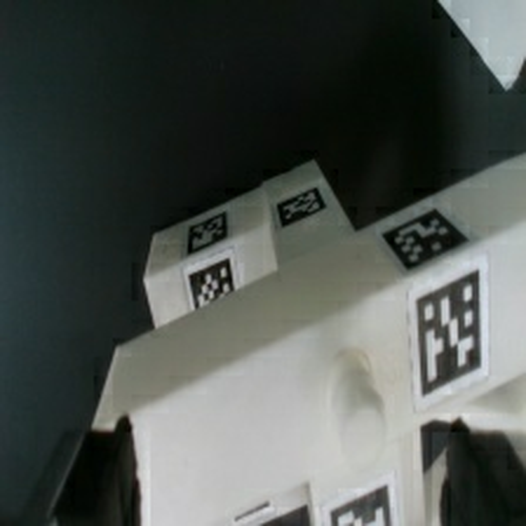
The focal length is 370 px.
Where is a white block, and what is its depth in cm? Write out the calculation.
Position in the image: (325, 221)
Opposite edges: (275, 221), (335, 196)
Span in the image = √((335 − 275)² + (221 − 196)²) = 65 px
Physical span ≈ 2.8 cm
Depth = focal length × physical span / span in the image = 370 × 2.8 / 65 = 15.9 cm
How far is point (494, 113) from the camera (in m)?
0.206
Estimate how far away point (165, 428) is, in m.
0.110
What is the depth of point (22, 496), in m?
0.224
